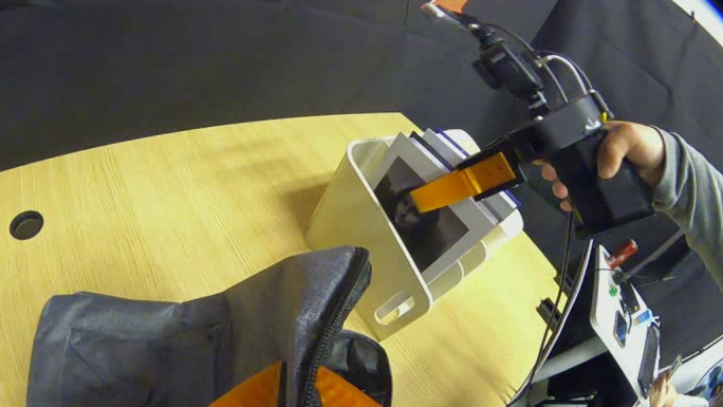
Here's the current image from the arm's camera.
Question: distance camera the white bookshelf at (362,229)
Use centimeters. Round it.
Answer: About 43 centimeters.

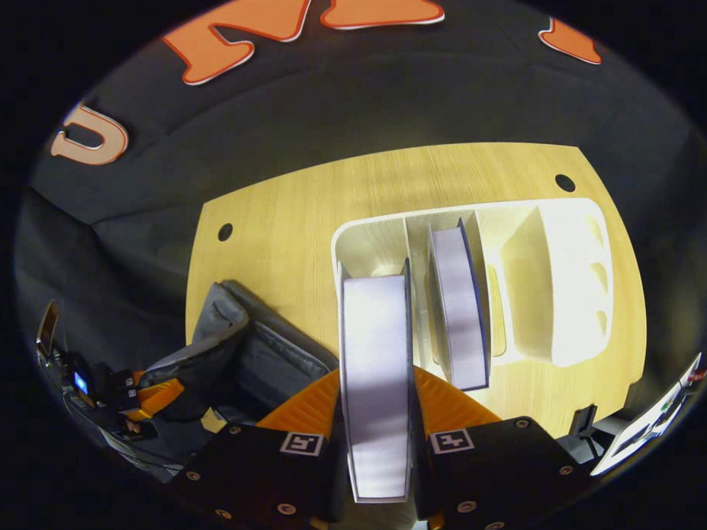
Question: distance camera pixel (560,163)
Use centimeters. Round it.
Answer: About 38 centimeters.

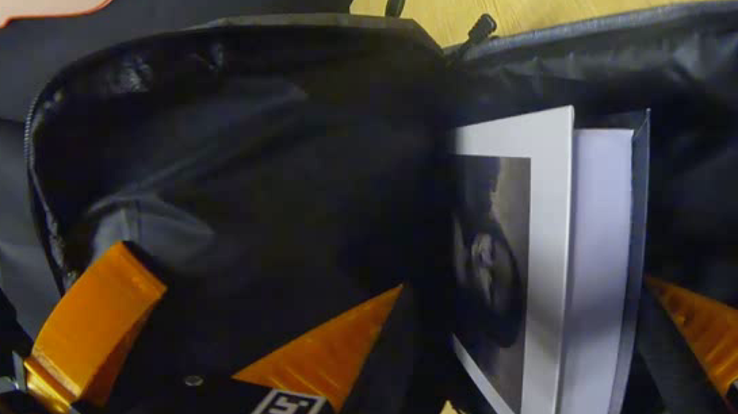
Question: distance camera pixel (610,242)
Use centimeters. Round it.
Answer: About 11 centimeters.

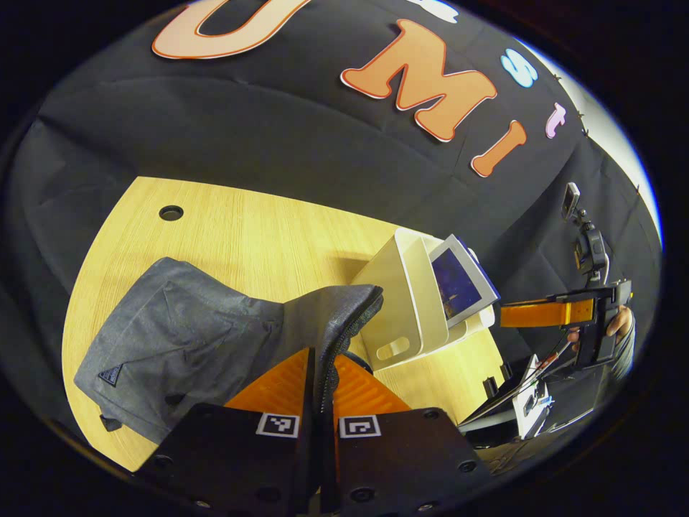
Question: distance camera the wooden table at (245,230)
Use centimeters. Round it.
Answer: About 48 centimeters.

